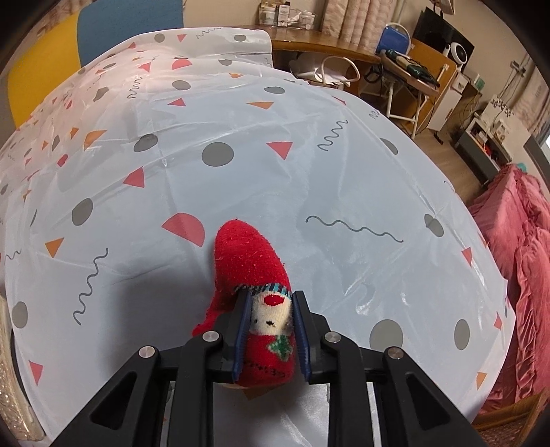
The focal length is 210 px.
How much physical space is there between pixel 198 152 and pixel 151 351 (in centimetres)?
18.0

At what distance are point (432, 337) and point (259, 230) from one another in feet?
0.57

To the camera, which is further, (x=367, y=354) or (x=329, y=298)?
(x=329, y=298)

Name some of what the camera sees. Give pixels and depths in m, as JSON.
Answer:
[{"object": "red sock doll", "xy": [260, 299], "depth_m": 0.107}]

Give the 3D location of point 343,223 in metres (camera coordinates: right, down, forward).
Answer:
(0.060, -0.014, 0.166)

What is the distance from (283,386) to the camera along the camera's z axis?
0.11 meters

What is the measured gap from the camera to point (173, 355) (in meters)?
0.07

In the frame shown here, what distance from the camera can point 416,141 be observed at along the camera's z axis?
1.19 m

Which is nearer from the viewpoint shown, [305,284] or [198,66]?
[305,284]

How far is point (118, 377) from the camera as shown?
0.158 feet

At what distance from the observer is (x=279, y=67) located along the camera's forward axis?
61.4 centimetres

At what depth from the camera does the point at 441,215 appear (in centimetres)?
18.7

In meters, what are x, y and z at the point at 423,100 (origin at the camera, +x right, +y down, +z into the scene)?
(1.139, -1.037, 0.990)

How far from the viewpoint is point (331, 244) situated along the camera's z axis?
15.7 centimetres

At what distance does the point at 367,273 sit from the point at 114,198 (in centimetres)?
23.2

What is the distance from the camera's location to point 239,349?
0.238ft

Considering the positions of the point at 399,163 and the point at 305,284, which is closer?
the point at 305,284

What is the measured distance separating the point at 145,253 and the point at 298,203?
129 millimetres
